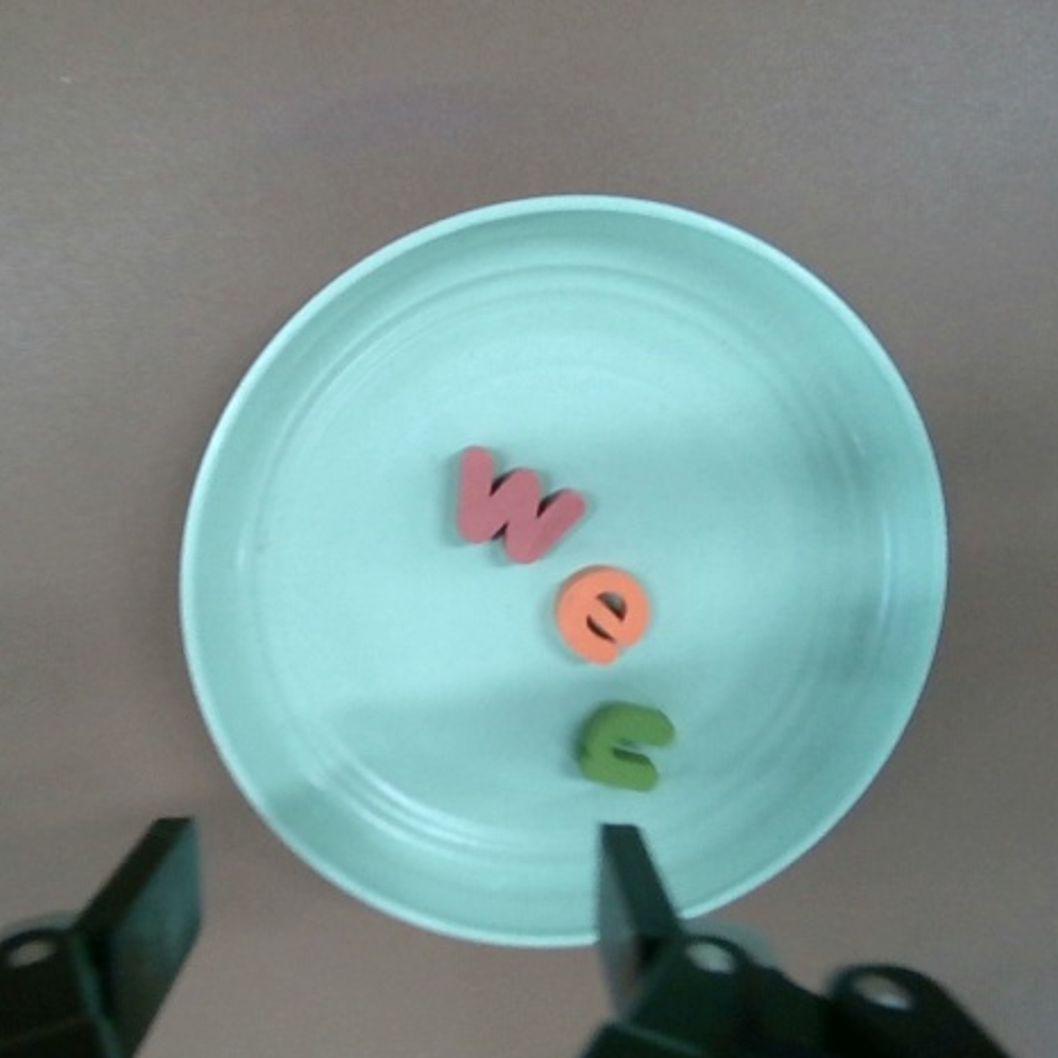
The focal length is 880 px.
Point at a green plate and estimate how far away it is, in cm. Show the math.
Position in the image: (320, 447)
Endpoints: (188, 666), (936, 472)
Size in pixels = √((936 - 188)² + (666 - 472)²) = 773 px
True size ≈ 19.6 cm
Distance = focal length × true size / size in pixels = 880 × 19.6 / 773 = 22.3 cm
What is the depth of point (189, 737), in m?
0.253
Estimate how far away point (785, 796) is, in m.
0.251
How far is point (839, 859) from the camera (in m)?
0.274
